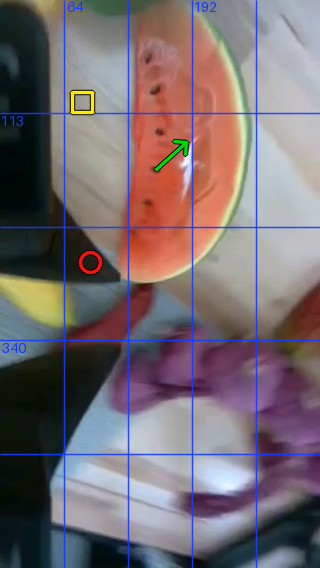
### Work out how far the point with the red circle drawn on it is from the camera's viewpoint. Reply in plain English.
The point with the red circle drawn on it lies at roughly 80 mm from the camera.

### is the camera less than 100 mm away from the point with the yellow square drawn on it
No

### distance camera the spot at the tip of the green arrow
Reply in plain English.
Measured from the camera, the spot at the tip of the green arrow is 152 mm away.

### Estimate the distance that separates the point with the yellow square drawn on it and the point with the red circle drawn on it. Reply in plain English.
A straight line from the point with the yellow square drawn on it to the point with the red circle drawn on it would be 128 mm long.

